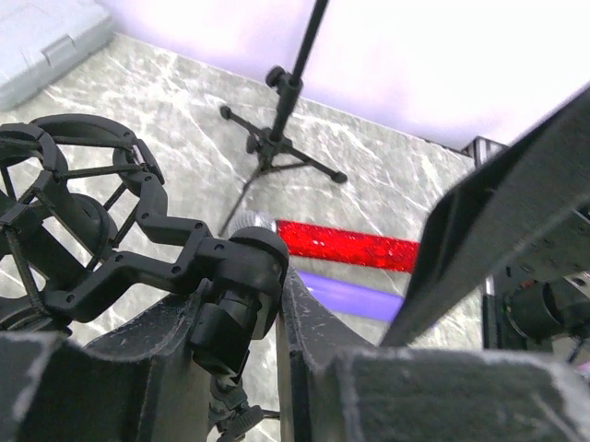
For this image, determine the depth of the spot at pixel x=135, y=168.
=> Around 17.5 centimeters.
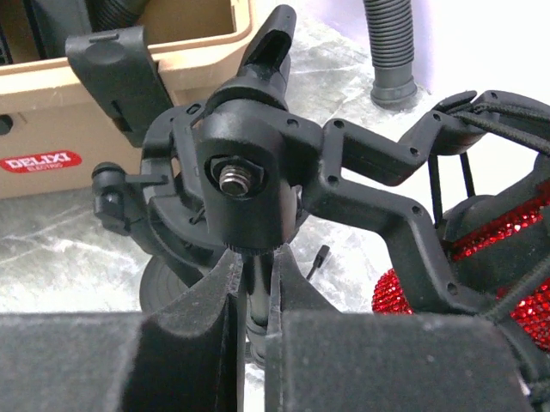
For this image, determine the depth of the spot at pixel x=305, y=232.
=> Around 37.4 centimeters.
